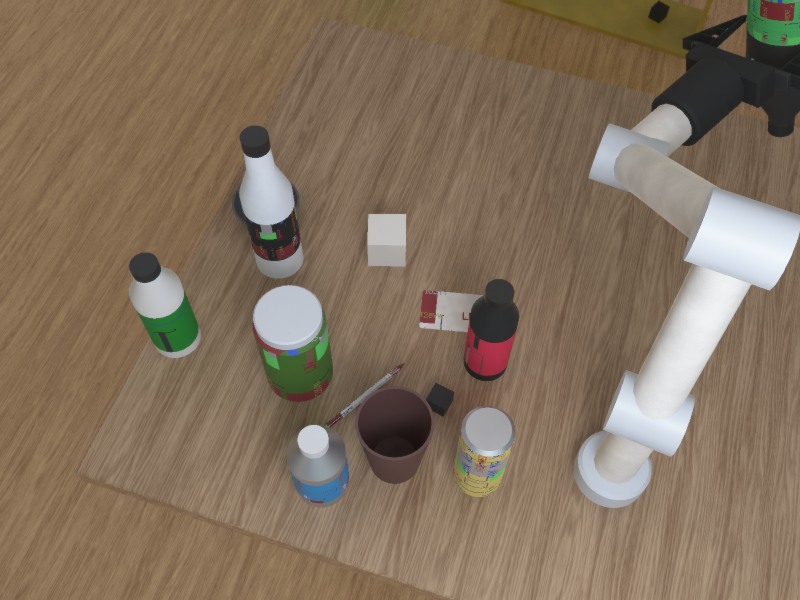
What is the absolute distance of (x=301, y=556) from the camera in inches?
65.77

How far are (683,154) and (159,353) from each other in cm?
74.6

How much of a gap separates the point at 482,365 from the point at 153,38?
1.834 m

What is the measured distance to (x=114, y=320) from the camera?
6.361 ft

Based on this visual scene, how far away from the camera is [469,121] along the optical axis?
1204 mm

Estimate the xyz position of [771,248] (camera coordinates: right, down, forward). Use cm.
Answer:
(26.5, -3.7, 60.6)

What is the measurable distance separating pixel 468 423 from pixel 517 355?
0.209 m

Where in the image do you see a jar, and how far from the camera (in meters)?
(293, 342), 0.862 meters

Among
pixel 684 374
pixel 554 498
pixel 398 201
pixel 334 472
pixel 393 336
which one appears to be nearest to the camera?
pixel 684 374

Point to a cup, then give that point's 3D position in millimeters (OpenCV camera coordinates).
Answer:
[394,432], at (-6, 148, 948)

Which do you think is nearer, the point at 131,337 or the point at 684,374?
the point at 684,374

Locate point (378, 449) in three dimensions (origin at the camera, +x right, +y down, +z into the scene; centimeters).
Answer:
(-2.4, 16.7, 94.9)

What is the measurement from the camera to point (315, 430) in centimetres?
83.3

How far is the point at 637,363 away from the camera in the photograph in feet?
3.314

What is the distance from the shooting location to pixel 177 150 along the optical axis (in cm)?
219.6

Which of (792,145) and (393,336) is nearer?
(393,336)

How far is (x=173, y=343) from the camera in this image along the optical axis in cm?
98.1

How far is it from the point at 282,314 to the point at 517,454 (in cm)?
30.7

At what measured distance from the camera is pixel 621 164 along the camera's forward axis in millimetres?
835
